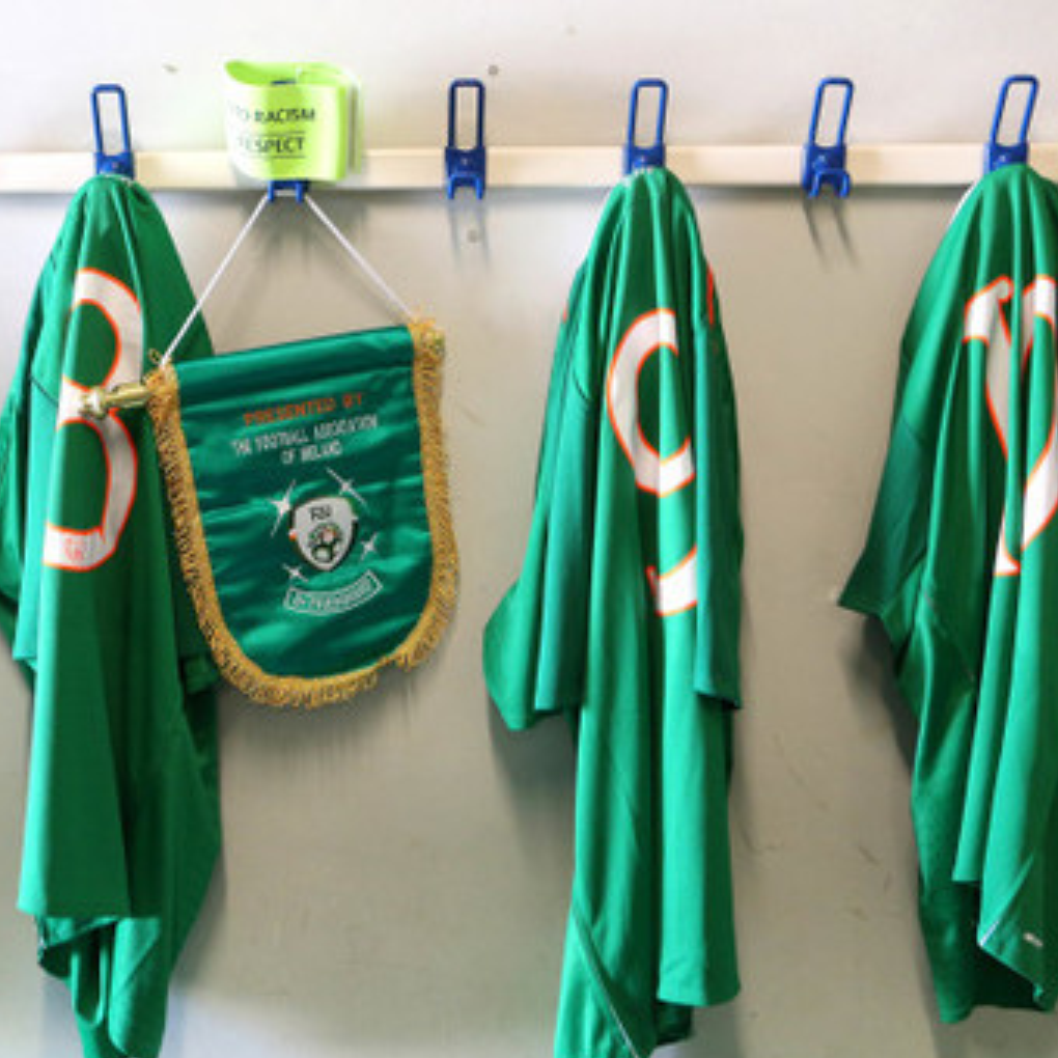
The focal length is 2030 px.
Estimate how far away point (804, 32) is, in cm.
175.1
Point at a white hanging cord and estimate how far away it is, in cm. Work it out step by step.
Position in the image: (216, 278)
Endpoints: (163, 362), (269, 197)
Apparent span = sqrt((269 - 163)**2 + (362 - 197)**2) = 196 px
Physical span ~ 17.2 cm
Depth = focal length * physical span / apparent span = 2030 * 17.2 / 196 = 178.1 cm
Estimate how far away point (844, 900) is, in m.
1.878
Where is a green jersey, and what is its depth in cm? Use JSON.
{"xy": [636, 636], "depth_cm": 172.6}
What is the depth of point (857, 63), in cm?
175.4
